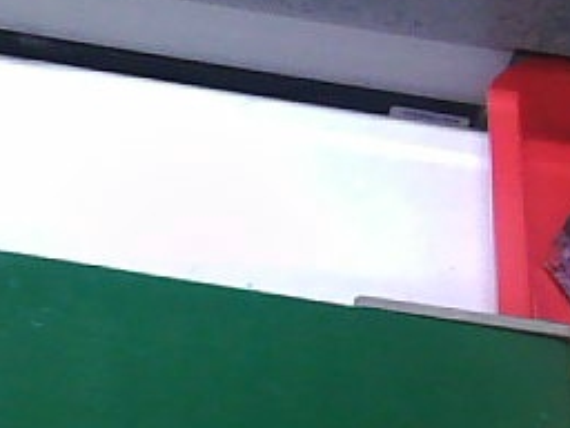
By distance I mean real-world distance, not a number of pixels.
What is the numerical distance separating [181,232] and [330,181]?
0.252 ft

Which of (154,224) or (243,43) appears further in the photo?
(243,43)

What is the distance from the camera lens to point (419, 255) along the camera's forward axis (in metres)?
0.485

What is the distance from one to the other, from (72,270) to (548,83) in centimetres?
25.6

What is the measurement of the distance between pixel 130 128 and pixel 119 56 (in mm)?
46

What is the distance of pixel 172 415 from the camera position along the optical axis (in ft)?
1.091

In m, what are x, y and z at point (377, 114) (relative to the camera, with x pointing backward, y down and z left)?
(-0.544, -0.047, -0.044)

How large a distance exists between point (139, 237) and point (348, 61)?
139mm

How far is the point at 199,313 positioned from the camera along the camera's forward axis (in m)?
0.359

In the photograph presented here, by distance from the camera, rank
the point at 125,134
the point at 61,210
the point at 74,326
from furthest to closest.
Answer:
the point at 125,134
the point at 61,210
the point at 74,326

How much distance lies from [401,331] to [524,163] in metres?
0.190

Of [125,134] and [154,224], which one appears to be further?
[125,134]

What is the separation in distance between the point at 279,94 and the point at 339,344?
0.733 ft

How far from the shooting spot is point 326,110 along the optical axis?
0.539 metres

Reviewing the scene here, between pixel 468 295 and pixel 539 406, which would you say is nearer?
pixel 539 406

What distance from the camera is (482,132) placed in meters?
0.545

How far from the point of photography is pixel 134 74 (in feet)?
1.779

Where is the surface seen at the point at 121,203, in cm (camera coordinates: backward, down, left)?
(-48.0, -0.5, 7.2)

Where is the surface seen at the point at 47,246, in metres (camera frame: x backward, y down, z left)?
(-0.458, 0.013, 0.100)

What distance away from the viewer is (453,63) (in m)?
0.527

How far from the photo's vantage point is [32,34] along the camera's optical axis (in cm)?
53.6

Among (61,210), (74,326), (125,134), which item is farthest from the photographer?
(125,134)

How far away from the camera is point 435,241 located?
0.492 m
